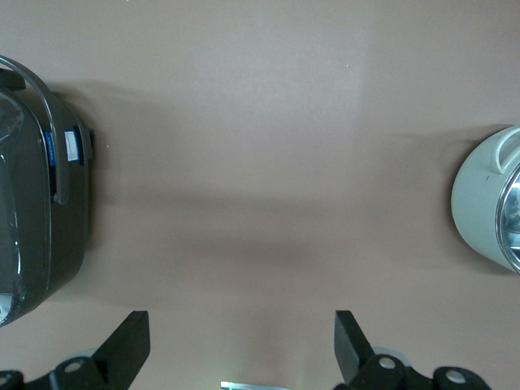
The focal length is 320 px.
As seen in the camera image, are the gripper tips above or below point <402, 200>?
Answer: Below.
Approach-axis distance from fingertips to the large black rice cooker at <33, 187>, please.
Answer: About 25.0 cm.
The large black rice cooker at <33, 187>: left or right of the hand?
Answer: Left.
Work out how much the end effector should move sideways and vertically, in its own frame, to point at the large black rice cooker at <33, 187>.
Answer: 29.0 cm left and 5.5 cm up.
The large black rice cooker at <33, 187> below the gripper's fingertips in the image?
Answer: No.
